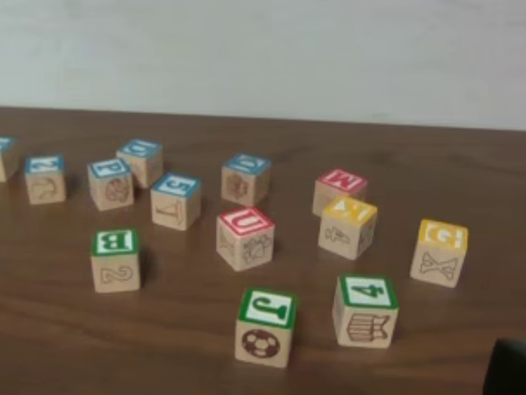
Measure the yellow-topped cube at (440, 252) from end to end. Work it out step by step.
True span: about 4.1 cm
Endpoints: (433, 283), (447, 224)
Span in the image = sqrt((447 - 433)^2 + (283 - 224)^2) = 61 px
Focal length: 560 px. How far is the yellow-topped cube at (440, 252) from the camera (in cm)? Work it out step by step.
Depth = focal length * true span / span in the image = 560 * 4.1 / 61 = 37.6 cm
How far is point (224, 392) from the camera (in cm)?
30.4
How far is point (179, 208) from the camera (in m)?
0.425
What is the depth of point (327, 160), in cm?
53.2
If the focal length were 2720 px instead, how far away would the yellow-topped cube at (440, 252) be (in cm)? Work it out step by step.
Depth = focal length * true span / span in the image = 2720 * 4.1 / 61 = 182.8 cm
